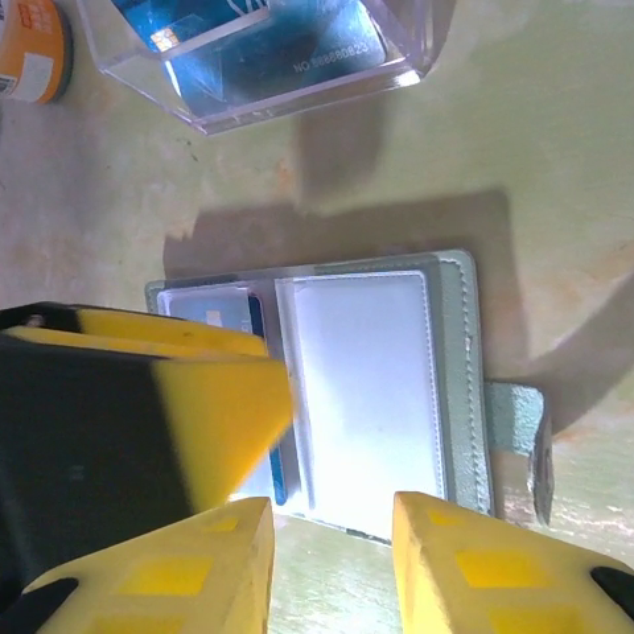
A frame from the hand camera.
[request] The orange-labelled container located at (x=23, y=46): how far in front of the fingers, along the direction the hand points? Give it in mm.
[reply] 203
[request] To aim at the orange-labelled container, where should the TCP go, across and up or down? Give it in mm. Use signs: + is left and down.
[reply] [144, -88]
